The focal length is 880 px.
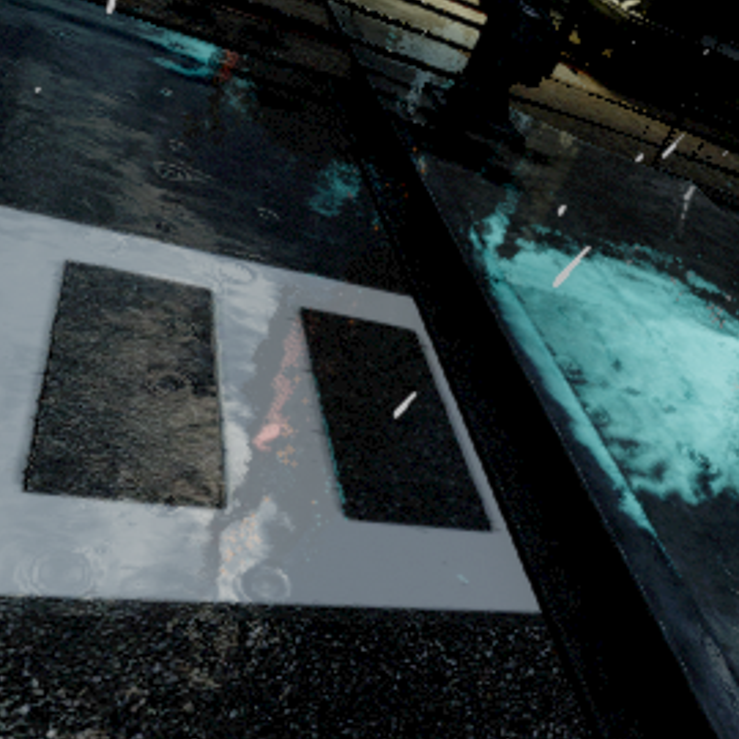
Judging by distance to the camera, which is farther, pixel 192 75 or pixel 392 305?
pixel 192 75

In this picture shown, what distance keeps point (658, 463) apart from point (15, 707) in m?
3.64

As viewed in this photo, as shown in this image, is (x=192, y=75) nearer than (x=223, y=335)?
No

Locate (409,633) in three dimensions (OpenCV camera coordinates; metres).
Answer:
(0.21, 1.12, 4.06)

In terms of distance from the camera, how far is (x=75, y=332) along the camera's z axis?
4.94 m

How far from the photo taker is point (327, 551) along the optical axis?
169 inches

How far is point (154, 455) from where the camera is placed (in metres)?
4.42

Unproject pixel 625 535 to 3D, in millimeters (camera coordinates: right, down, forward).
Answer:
(1380, 863, 4646)

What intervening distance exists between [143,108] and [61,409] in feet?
13.2

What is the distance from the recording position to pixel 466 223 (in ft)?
24.4

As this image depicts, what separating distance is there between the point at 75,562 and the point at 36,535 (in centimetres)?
19

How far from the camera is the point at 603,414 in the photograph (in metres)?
5.65

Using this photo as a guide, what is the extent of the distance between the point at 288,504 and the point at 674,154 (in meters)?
10.8

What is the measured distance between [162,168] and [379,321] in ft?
7.01

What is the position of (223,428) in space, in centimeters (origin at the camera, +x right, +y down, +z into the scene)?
(-69, 26, 473)

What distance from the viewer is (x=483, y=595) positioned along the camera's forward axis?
14.4ft

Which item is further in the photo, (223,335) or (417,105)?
(417,105)

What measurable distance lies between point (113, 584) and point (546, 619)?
6.44 feet

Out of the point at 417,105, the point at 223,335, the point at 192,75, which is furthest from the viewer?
the point at 417,105

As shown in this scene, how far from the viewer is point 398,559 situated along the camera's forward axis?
439 cm

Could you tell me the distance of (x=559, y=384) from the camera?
572 cm

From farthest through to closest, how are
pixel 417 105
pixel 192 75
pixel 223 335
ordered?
pixel 417 105
pixel 192 75
pixel 223 335

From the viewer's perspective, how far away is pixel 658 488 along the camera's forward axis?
203 inches
